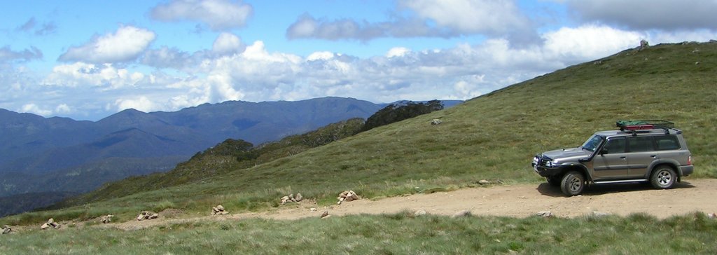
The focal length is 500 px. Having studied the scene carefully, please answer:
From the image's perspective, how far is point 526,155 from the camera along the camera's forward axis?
32812mm

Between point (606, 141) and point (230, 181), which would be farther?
point (230, 181)

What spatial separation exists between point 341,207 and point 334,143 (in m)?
34.2

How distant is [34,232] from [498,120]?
39.5 m

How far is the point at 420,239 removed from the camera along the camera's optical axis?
12109mm

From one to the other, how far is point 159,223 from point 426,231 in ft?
36.1

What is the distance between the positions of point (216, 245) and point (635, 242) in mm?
9443

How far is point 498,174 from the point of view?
26844 millimetres

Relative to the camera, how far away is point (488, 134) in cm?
4206

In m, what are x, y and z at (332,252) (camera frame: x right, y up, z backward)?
(-0.56, -2.67, -10.78)

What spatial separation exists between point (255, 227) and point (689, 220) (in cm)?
1185

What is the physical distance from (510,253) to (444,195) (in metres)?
9.39

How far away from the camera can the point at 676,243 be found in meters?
10.8

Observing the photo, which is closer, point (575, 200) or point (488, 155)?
point (575, 200)

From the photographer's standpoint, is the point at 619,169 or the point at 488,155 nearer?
the point at 619,169

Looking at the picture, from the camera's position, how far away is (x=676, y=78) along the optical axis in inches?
2217

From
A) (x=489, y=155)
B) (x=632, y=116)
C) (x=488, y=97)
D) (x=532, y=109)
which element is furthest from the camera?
(x=488, y=97)

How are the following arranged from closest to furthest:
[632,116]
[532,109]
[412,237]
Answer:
[412,237]
[632,116]
[532,109]

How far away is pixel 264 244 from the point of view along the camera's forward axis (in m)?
12.0

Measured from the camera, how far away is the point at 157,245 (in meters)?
12.6

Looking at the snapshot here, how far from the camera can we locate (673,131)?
18312 mm

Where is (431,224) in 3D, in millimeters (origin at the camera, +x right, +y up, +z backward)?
(2003, -2655, -13820)

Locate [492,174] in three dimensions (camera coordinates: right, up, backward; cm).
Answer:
(720, -250, -2709)
